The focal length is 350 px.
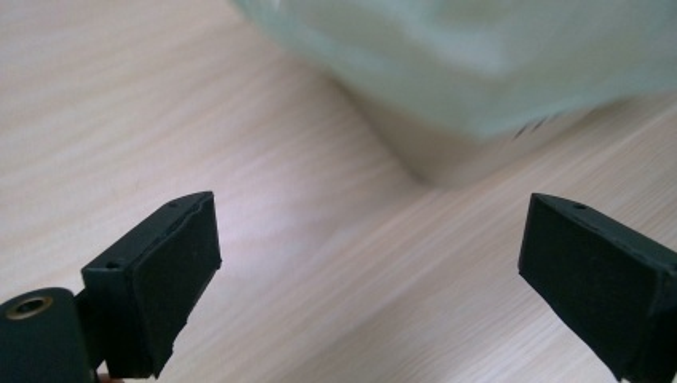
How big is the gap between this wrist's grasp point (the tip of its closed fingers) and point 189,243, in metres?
0.055

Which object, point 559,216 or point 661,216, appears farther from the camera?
point 661,216

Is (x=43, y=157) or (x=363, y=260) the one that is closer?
(x=363, y=260)

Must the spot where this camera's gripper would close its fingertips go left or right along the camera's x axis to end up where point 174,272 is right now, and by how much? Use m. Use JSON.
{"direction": "left", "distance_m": 0.045}

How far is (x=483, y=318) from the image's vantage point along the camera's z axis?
168mm

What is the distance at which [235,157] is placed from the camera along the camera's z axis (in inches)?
8.26

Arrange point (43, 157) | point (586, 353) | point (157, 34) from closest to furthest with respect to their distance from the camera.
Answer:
1. point (586, 353)
2. point (43, 157)
3. point (157, 34)

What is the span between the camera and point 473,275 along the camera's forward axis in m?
0.178

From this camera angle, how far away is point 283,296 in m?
0.173

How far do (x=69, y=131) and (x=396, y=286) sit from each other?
0.223m

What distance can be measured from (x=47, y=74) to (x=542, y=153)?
0.339 m

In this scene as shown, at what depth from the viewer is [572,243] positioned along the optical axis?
79mm

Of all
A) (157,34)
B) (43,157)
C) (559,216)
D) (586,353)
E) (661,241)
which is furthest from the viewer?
(157,34)

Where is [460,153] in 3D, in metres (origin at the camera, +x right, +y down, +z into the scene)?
(0.062, -0.019, 0.175)

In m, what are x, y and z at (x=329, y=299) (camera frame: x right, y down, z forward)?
(-0.004, 0.053, 0.172)

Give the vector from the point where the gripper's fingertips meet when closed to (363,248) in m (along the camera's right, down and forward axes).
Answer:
(0.004, 0.023, 0.071)

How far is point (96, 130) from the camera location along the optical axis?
0.722 feet

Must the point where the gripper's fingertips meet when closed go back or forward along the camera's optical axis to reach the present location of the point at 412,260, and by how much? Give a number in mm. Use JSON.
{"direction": "forward", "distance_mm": 68}

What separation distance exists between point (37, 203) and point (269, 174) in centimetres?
13.2

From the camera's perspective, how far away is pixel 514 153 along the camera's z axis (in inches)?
8.00

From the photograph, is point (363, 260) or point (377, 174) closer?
point (363, 260)

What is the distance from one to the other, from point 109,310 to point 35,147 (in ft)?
0.706

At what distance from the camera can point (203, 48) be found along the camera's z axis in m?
0.256

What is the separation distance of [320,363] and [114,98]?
0.215 metres

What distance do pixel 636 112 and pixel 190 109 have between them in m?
0.295

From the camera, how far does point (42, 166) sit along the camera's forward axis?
207mm

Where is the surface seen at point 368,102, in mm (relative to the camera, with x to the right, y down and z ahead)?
(18, -53, 209)
